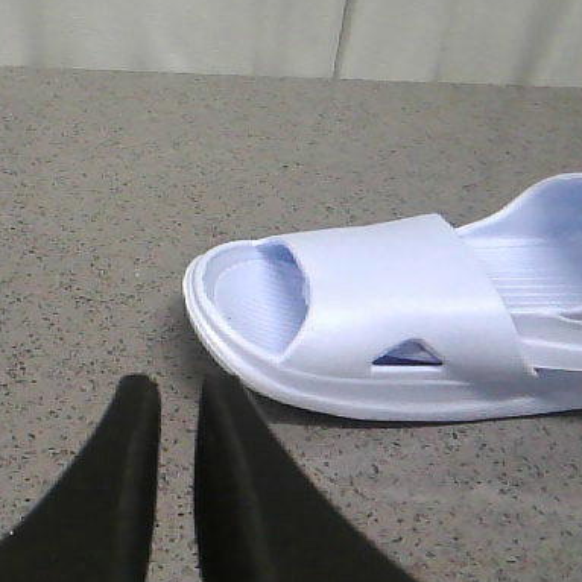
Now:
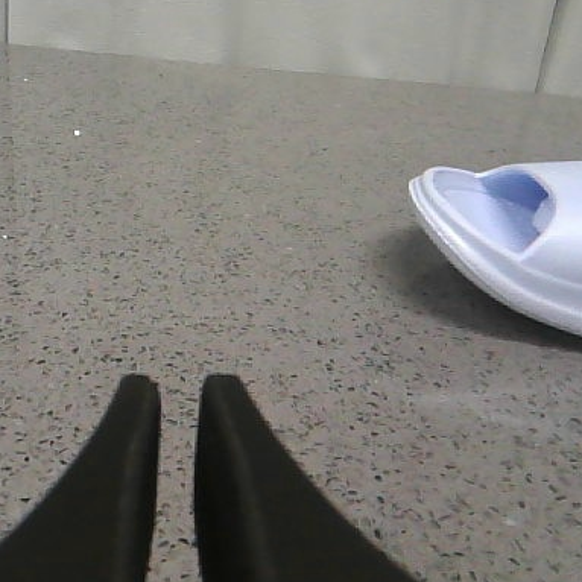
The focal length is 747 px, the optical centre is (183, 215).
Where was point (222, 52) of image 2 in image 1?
[24, 53]
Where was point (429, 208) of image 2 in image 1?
[197, 312]
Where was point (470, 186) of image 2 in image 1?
[246, 255]
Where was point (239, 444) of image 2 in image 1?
on the gripper
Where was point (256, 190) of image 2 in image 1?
[50, 254]
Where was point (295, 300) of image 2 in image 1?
[80, 406]
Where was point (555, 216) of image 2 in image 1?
[310, 314]
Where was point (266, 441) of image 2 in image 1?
on the gripper
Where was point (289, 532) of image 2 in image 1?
on the gripper
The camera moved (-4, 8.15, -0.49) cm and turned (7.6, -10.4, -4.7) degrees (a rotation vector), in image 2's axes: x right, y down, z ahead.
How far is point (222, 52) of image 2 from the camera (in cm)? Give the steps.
Same point in image 1: (24, 53)
Lens distortion: small
Corrected for the turn = (24, 53) rotated by (-7.6, 10.4, 4.7) degrees = (173, 150)
Shift in y = 150 − 52 = 98 px
Pixels from centre = 150 − 215 = -65 px
Depth = (focal length × move down − pixels from centre × move ahead) ÷ shift = (747 × 8.15 − (-65) × (-0.49)) ÷ 98 = (6088.05 − 31.85) ÷ 98 = 6056.2 ÷ 98 = 61.8 cm
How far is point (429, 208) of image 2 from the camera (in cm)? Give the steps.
Same point in image 1: (197, 312)
Lens distortion: small
Corrected for the turn = (197, 312) rotated by (-7.6, 10.4, 4.7) degrees = (324, 425)
Shift in y = 425 − 208 = 217 px
Pixels from centre = 425 − 215 = 210 px
Depth = (focal length × move down − pixels from centre × move ahead) ÷ shift = (747 × 8.15 − 210 × (-0.49)) ÷ 217 = (6088.05 − (-102.9)) ÷ 217 = 6190.95 ÷ 217 = 28.5 cm
